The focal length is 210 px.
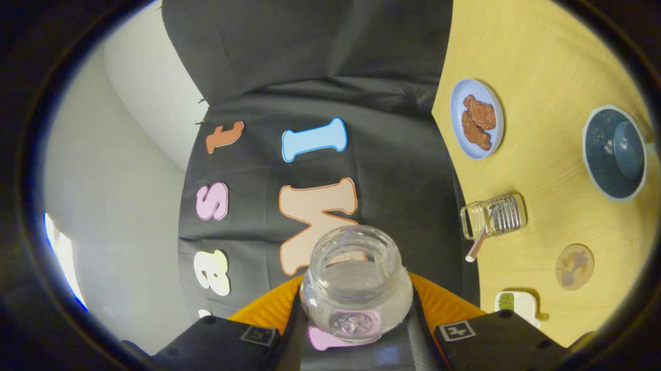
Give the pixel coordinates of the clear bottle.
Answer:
(355, 279)

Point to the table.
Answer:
[534, 37]

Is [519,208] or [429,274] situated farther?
[429,274]

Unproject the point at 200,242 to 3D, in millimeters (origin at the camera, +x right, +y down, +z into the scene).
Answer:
(-641, 302, 854)

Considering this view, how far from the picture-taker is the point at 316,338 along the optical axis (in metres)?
0.546

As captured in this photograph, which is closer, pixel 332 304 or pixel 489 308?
pixel 332 304

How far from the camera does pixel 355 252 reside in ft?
0.364

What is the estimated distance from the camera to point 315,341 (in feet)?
1.774

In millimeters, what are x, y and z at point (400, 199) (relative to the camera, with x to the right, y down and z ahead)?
(237, 53, 687)

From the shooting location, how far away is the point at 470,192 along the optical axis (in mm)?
503

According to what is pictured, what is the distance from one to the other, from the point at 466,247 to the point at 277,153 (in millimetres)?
881

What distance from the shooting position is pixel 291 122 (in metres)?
1.034

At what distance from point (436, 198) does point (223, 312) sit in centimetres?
102.5

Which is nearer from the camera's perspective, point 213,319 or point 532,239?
point 213,319

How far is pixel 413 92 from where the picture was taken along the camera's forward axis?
0.919 metres

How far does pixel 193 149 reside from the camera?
122.7cm

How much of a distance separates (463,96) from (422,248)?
53.7 centimetres

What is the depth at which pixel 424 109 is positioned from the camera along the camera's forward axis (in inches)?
33.92

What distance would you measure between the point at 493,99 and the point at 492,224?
0.280m
